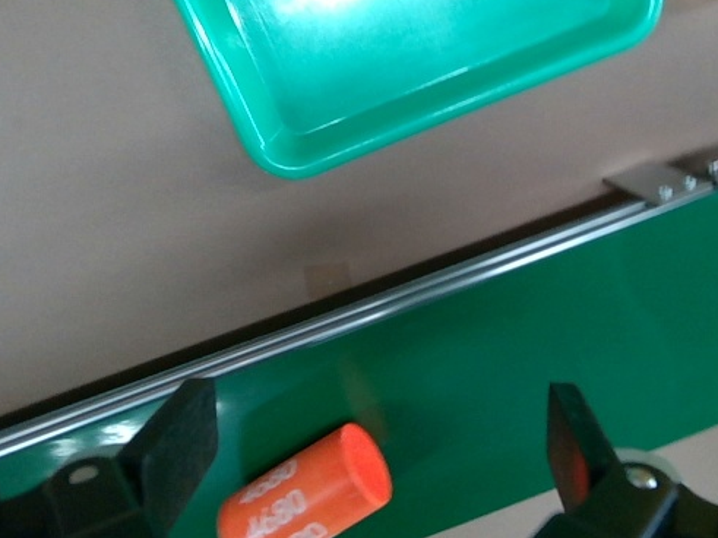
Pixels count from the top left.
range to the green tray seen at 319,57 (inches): 13.1
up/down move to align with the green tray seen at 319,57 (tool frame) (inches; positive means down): -4.6
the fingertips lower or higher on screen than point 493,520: higher
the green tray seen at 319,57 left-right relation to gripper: left
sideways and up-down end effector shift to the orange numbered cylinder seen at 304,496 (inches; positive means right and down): -2.0, +4.5
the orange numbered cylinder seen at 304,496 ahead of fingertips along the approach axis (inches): 4.6
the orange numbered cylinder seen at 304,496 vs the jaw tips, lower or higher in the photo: lower
